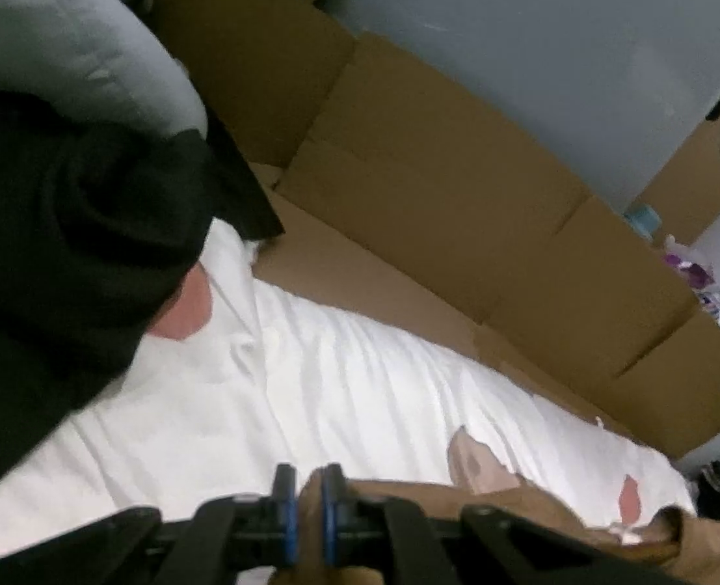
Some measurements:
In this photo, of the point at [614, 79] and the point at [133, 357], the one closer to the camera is the point at [133, 357].
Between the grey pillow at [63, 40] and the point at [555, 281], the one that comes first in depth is the grey pillow at [63, 40].
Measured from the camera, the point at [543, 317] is 22.7 inches away.
